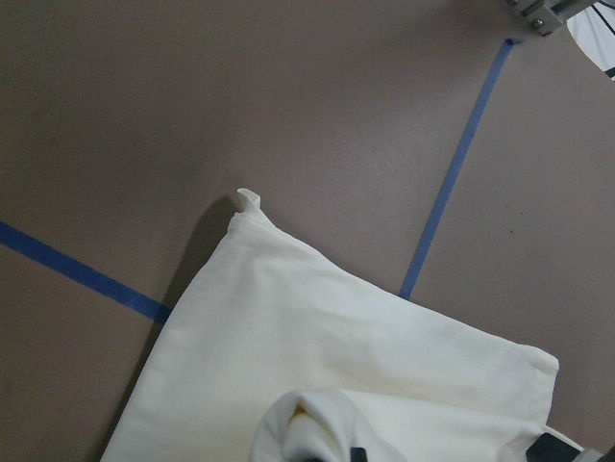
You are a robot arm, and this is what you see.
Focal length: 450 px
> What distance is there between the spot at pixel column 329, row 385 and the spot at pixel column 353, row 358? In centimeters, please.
Around 2.4 centimeters, point to point.
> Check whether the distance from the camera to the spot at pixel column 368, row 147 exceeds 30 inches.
no
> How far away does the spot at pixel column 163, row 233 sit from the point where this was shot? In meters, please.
It's about 0.270 meters away.
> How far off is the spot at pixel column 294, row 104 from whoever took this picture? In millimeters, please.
Roughly 315 millimeters from the viewpoint.
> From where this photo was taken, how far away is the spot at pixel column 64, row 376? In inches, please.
9.5 inches, roughly.
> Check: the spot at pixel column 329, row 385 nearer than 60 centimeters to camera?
yes
